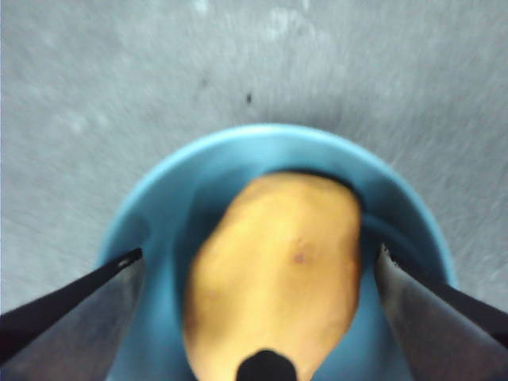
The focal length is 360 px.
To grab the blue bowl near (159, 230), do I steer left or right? I'd say left.
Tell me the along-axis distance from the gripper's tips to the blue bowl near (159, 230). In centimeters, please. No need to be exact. 1 centimeter along the approach axis.
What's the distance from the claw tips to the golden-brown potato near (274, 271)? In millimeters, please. The golden-brown potato near (274, 271) is 18 millimeters away.
